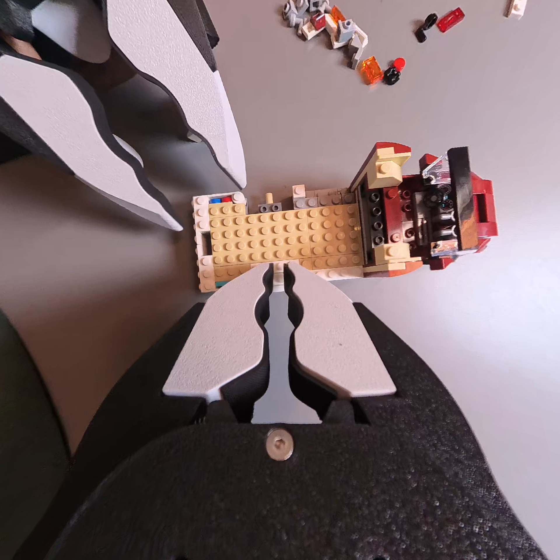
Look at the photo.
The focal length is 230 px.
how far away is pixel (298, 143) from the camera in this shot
Close to 17.4 centimetres.

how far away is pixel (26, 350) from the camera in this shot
Close to 18.0 centimetres.

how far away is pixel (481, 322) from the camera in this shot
Close to 16.7 centimetres.

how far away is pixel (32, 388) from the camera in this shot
Close to 17.3 centimetres.

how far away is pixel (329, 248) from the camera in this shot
Close to 15.0 centimetres.

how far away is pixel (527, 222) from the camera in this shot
Close to 16.6 centimetres.

